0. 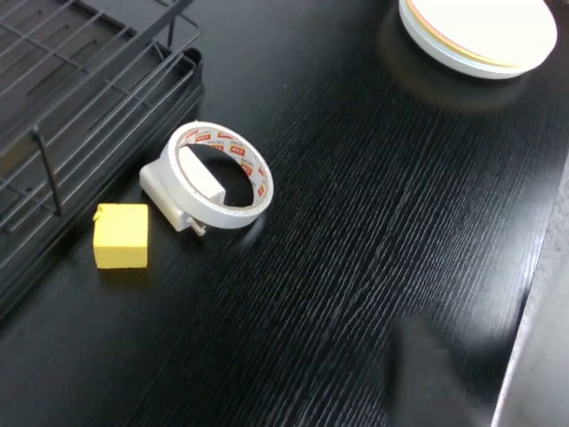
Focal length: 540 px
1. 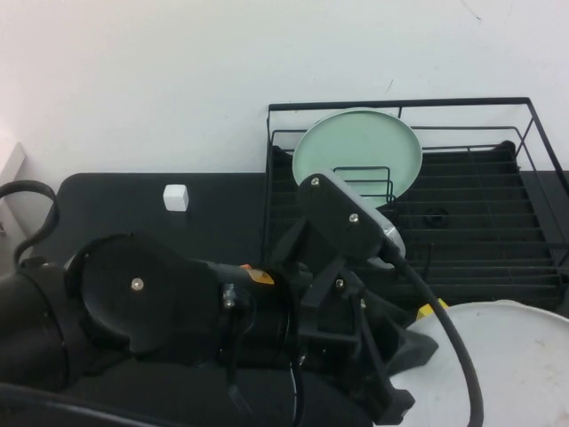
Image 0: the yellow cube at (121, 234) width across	37 mm.
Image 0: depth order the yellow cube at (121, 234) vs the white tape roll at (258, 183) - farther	The white tape roll.
